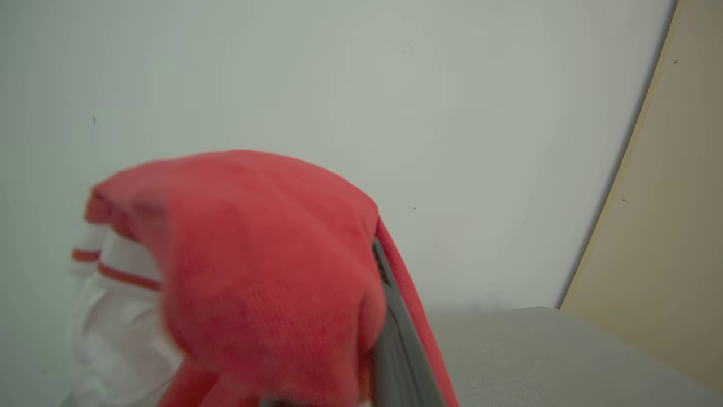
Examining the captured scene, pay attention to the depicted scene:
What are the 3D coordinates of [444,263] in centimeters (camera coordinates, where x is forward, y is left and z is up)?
(71.7, -22.3, -16.0)

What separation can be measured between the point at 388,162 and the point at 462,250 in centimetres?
34.9

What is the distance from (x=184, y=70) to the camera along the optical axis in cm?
36.8

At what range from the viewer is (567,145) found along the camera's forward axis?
72.2 cm

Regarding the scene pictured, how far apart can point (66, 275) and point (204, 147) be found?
265mm

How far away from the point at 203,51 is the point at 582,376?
71.2 centimetres

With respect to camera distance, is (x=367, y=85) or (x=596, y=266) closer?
(x=367, y=85)

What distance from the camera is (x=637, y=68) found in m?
0.682

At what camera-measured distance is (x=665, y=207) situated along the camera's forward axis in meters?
0.667

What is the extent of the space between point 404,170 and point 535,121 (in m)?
0.414

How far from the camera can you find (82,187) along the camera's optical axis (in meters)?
0.350

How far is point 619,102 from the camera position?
702mm

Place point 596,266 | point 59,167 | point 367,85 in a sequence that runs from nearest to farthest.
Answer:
point 59,167
point 367,85
point 596,266

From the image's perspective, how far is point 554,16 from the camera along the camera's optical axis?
24.73 inches

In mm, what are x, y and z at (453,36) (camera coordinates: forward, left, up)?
(542, -188, 333)

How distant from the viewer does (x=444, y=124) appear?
58.9 centimetres
